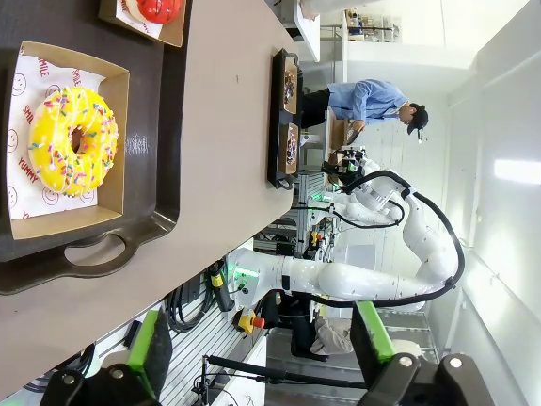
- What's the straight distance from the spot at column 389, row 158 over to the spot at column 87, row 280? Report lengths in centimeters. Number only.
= 485.6
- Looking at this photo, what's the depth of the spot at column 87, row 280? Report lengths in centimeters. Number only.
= 31.5
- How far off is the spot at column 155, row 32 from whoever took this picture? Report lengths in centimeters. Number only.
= 35.8
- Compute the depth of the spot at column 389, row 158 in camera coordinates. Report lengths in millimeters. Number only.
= 4721
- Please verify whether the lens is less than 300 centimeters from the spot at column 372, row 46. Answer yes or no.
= no
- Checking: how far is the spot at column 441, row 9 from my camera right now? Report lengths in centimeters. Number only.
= 379.0
